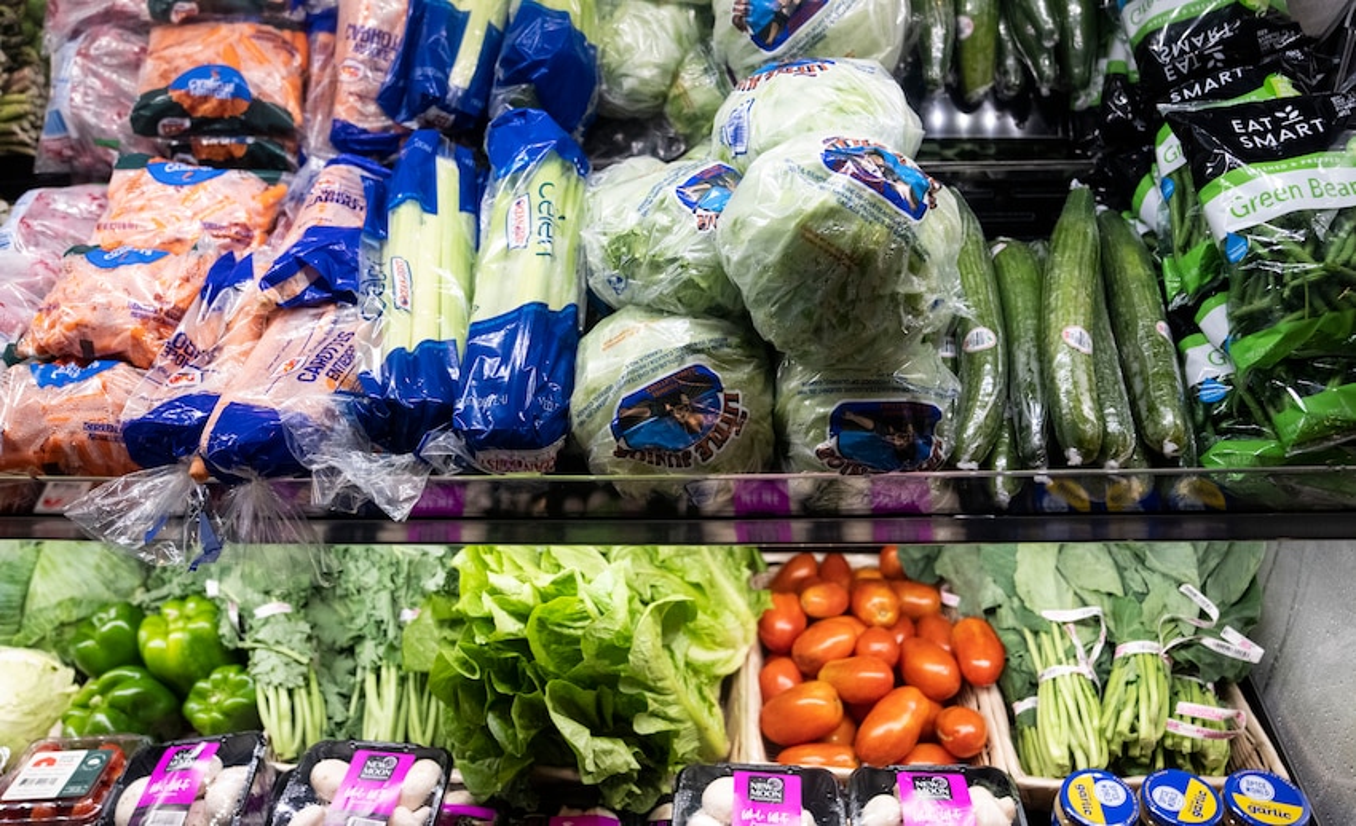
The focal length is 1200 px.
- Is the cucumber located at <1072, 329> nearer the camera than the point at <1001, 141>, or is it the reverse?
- The cucumber located at <1072, 329>.
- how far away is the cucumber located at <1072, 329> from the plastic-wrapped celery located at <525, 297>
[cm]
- Around 42.8 cm.
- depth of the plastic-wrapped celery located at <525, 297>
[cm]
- Around 90.8 cm.
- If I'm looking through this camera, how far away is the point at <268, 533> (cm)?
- Around 90.1 cm.
